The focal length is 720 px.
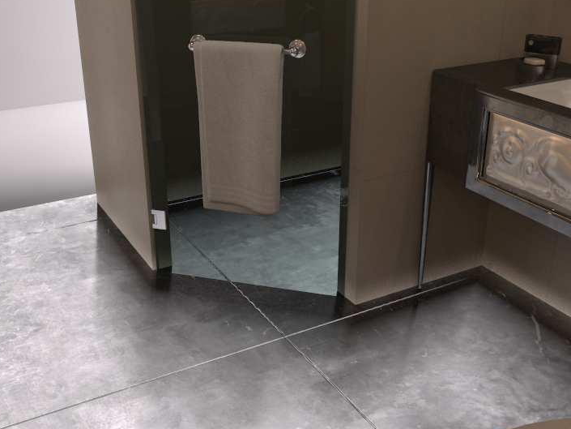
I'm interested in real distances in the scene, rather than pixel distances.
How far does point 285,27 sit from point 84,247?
2.95 meters

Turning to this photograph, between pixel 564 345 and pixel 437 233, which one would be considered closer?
pixel 564 345

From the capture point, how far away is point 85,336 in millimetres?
2497

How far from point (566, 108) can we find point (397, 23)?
613 millimetres

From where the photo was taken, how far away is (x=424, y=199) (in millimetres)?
2636

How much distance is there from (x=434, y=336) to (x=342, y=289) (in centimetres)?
248

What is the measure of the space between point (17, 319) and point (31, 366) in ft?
1.03

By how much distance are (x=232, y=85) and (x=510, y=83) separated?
0.91 m

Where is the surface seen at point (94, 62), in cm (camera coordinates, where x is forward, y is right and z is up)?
(308, -82, 65)

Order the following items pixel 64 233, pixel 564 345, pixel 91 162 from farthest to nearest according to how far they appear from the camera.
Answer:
pixel 91 162
pixel 64 233
pixel 564 345

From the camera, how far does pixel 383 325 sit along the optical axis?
101 inches

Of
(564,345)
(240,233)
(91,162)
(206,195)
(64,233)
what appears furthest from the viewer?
(240,233)

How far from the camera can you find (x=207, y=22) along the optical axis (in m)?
5.54

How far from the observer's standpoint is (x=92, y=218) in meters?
3.39

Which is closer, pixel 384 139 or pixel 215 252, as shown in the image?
pixel 384 139

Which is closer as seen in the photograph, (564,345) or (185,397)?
(185,397)

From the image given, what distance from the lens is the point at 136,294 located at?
9.03 ft

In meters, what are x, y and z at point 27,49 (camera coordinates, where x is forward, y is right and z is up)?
(5.00, -1.80, 1.15)

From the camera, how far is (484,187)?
2.28 m

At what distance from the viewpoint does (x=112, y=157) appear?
313 centimetres

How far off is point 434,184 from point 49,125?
3007mm

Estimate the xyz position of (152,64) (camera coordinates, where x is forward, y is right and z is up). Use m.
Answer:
(5.33, -0.99, 1.12)

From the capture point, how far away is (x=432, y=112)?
8.17ft
